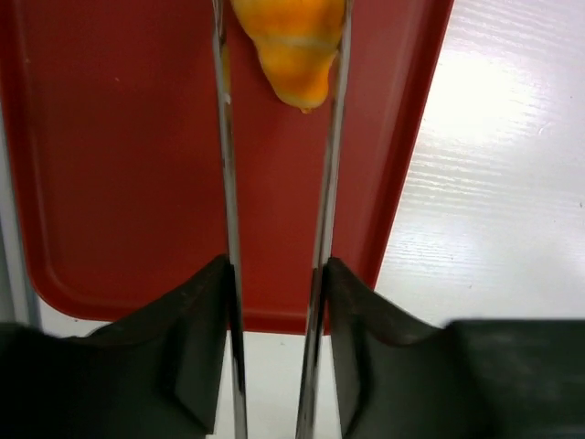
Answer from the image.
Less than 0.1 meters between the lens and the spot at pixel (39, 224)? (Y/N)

N

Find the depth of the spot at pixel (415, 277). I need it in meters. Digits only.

0.259

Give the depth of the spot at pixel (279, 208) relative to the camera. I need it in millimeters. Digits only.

228

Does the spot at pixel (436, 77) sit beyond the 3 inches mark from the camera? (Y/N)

Y

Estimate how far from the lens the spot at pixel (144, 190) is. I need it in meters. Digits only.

0.217

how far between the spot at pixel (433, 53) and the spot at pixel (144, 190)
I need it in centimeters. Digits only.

18.4

